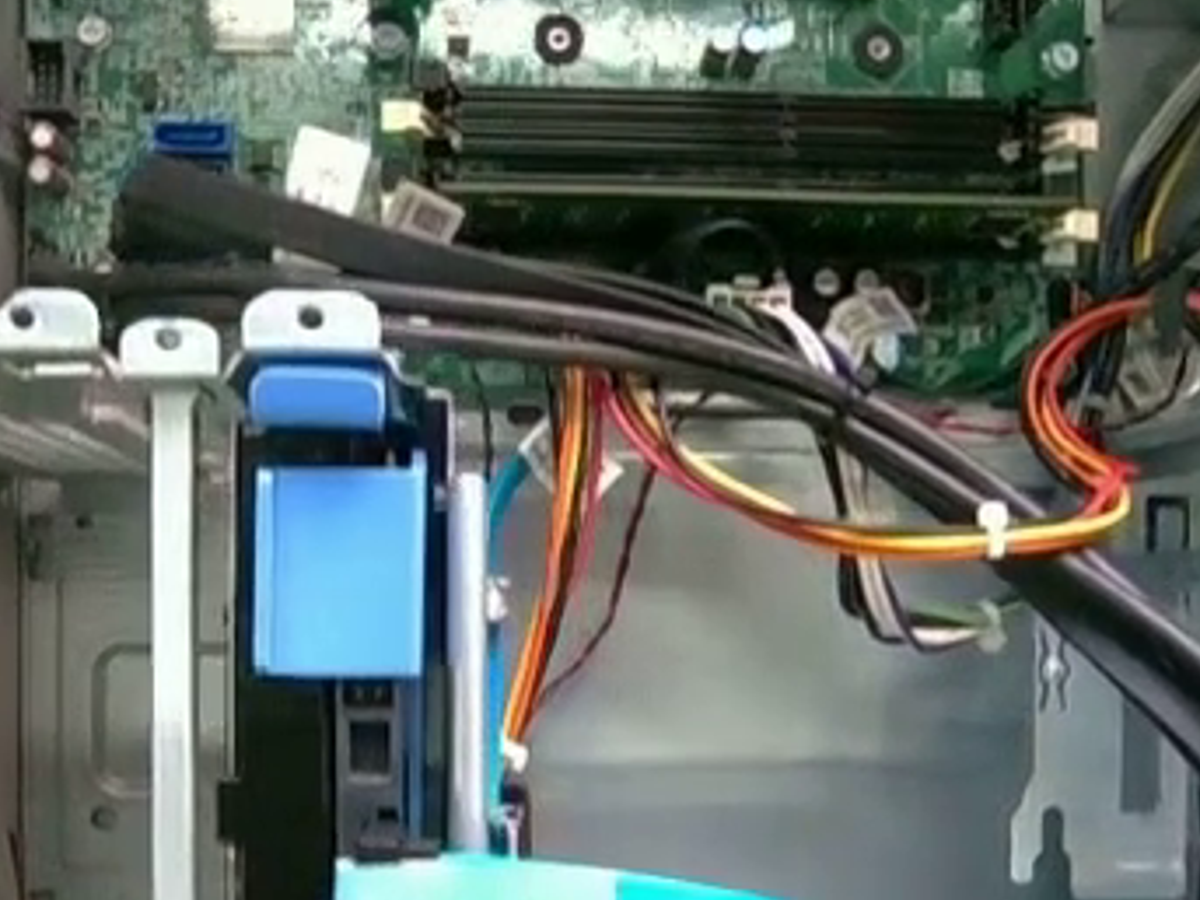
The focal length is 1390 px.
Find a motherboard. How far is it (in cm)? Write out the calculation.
Location: (701, 29)
Opposite edges: (29, 82), (1086, 82)
Size in the image = 1086 − 29 = 1057 px
True size ≈ 24.4 cm
Distance = focal length × true size / size in the image = 1390 × 24.4 / 1057 = 32.1 cm
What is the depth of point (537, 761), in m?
0.335
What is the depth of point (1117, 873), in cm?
28.4
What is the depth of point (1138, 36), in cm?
33.6
